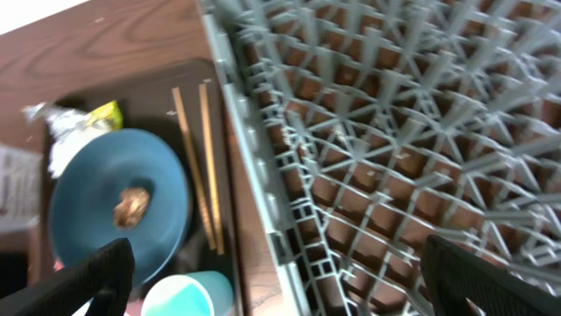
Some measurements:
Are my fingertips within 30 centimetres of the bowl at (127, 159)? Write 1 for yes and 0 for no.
0
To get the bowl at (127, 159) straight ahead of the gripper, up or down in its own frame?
down
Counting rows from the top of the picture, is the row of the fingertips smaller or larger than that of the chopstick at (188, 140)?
larger
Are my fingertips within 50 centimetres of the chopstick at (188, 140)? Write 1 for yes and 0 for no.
1
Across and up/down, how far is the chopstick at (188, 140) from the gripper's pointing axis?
left 12.9 centimetres, then down 7.5 centimetres
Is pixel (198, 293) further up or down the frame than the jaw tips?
down
